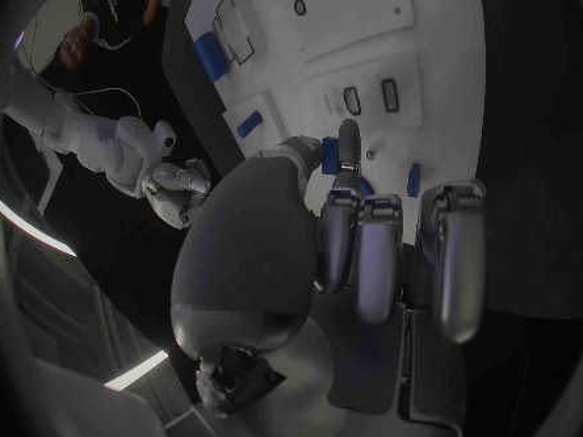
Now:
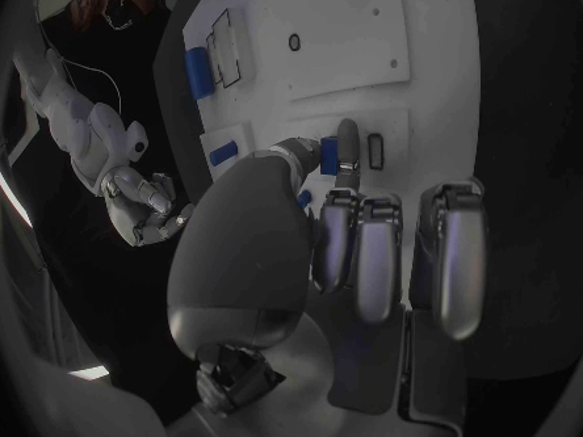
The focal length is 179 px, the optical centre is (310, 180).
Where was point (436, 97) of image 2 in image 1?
[442, 37]
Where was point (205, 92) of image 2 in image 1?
[221, 73]
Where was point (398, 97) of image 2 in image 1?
[406, 42]
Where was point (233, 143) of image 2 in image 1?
[256, 113]
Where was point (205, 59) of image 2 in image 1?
[214, 43]
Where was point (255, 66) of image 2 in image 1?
[265, 37]
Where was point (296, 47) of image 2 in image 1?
[302, 12]
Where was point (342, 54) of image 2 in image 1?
[346, 10]
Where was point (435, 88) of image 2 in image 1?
[440, 28]
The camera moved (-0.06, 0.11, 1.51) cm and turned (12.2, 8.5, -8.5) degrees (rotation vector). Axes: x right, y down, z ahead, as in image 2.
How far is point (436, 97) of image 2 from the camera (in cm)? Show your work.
In image 1: (442, 37)
Lens distortion: too large to triangulate
Depth by eye ≈ 10.0 cm
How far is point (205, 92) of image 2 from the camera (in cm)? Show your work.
In image 1: (221, 73)
Lens distortion: too large to triangulate
Depth by eye ≈ 21.9 cm
